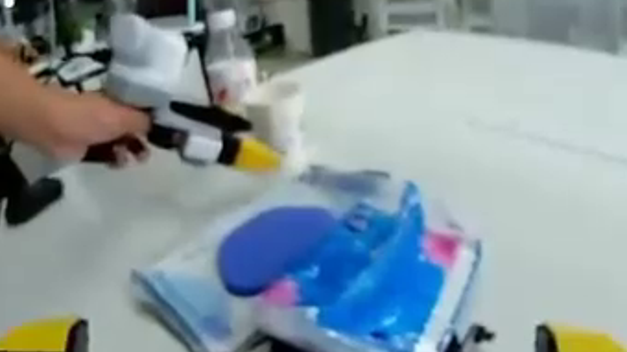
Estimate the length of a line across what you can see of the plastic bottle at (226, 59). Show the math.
Real span ≈ 5.7 cm
Edges: (207, 62), (253, 56)
Span in the image = √((253 − 207)² + (62 − 56)²) = 46 px
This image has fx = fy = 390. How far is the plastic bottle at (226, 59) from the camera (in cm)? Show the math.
Depth = focal length × real span ÷ span in the image = 390 × 5.7 ÷ 46 = 48.3 cm
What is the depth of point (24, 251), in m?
0.353
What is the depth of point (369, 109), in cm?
57.2
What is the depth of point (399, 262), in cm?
21.6
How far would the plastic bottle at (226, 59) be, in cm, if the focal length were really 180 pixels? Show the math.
Depth = focal length × real span ÷ span in the image = 180 × 5.7 ÷ 46 = 22.3 cm
